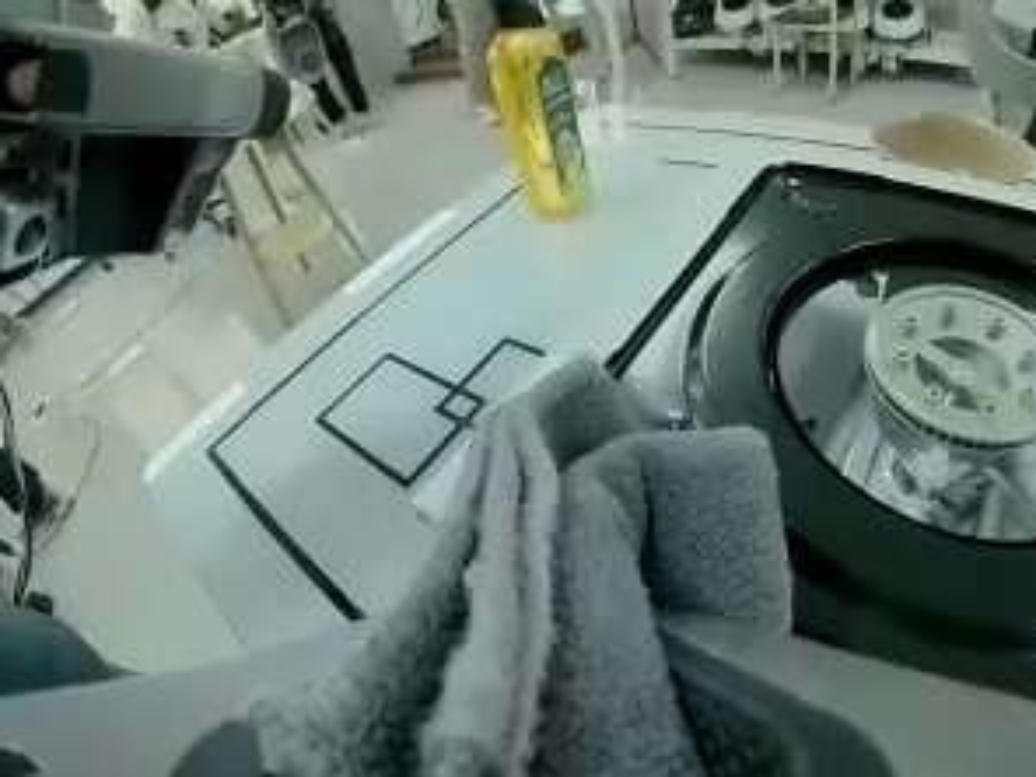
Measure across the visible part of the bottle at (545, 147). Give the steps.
True size ≈ 14.7 cm
Edges: (520, 30), (561, 215)
Size in pixels = √((561 − 520)² + (215 − 30)²) = 189 px
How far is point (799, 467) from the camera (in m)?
0.139
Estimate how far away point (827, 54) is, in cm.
273.0
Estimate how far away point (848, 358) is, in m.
0.174
